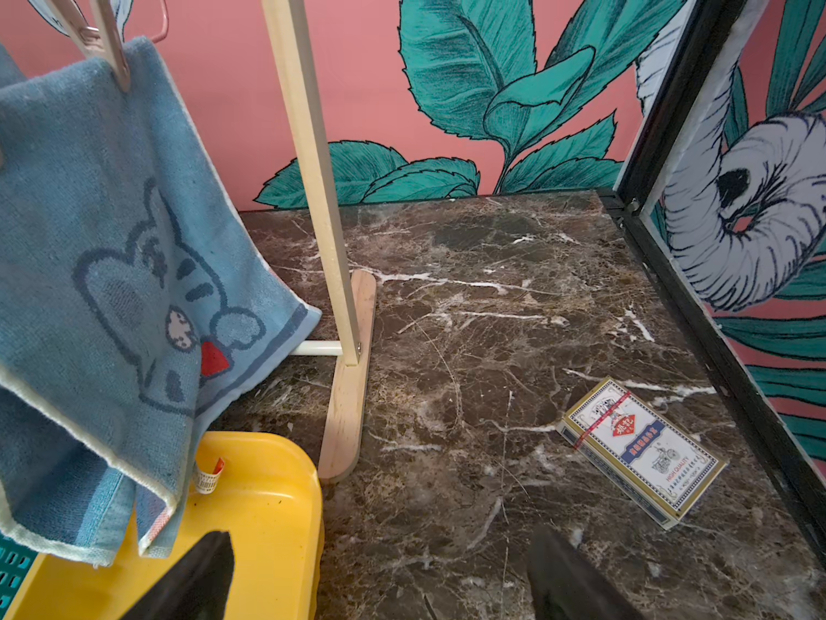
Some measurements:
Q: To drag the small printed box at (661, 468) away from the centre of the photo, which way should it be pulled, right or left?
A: Right
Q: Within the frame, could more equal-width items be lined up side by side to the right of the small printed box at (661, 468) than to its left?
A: No
